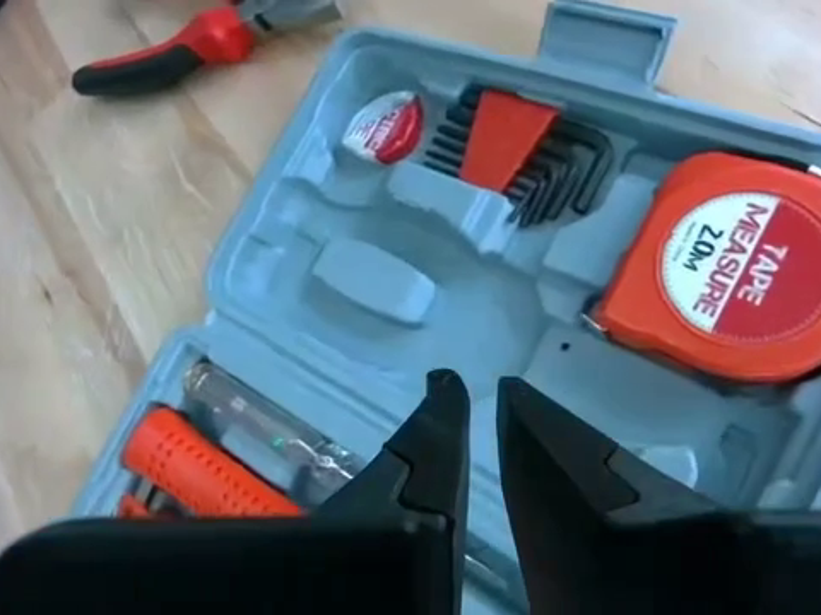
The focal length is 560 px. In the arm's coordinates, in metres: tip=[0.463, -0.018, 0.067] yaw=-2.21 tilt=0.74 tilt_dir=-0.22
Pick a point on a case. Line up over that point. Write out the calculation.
Case: pixel (315, 274)
Spot straight below the gripper: (553, 434)
Offset right in the picture ≈ -0.082 m
Offset up in the picture ≈ 0.060 m
Picture right, in the arm's axes = (cos(yaw), sin(yaw)) = (cos(-2.21), sin(-2.21)) = (-0.597, -0.803)
Picture up, in the arm's axes = (-sin(yaw), cos(yaw)) = (0.803, -0.597)
Move = offset right × picture right + offset up × picture up = -0.082 × (-0.597, -0.803) + 0.060 × (0.803, -0.597) = (0.097, 0.030) m
Target = tip + move = (0.463, -0.018) + (0.097, 0.030) = (0.560, 0.012) m
Length of the move = √(0.097² + 0.030²) = 0.102 m
Already lined up (within 0.02 m)? 0.102 ≥ 0.02, so no
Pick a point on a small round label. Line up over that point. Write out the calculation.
Small round label: pixel (738, 263)
Spot straight below the gripper: (553, 434)
Offset right in the picture ≈ 0.056 m
Offset up in the picture ≈ 0.040 m
Picture right, in the arm's axes = (cos(yaw), sin(yaw)) = (cos(-2.21), sin(-2.21)) = (-0.597, -0.803)
Picture up, in the arm's axes = (-sin(yaw), cos(yaw)) = (0.803, -0.597)
Move = offset right × picture right + offset up × picture up = 0.056 × (-0.597, -0.803) + 0.040 × (0.803, -0.597) = (-0.001, -0.069) m
Target = tip + move = (0.463, -0.018) + (-0.001, -0.069) = (0.462, -0.087) m
Length of the move = √((-0.001)² + (-0.069)²) = 0.069 m
Already lined up (within 0.02 m)? 0.069 ≥ 0.02, so no
